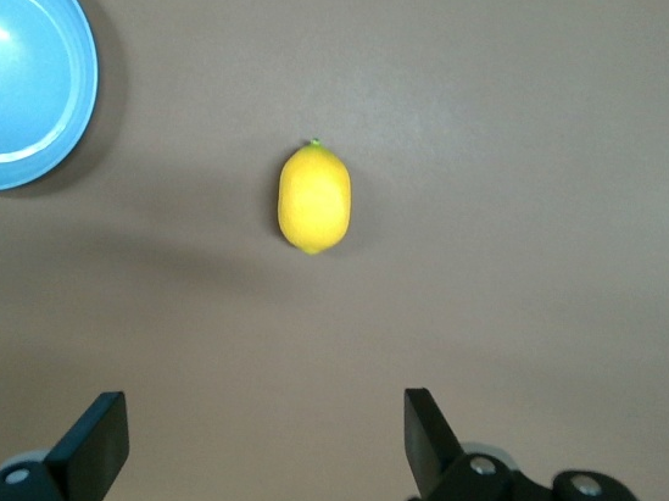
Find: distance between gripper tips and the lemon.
Around 0.218 m to the lemon.
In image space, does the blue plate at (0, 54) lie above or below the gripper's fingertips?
The blue plate at (0, 54) appears above the gripper's fingertips in the 2D image.
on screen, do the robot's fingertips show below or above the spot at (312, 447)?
In the image, the robot's fingertips are above the spot at (312, 447).
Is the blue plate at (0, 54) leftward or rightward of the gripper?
It's left for the blue plate.
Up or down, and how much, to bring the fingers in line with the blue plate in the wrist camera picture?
Looks like 0.172 m up.
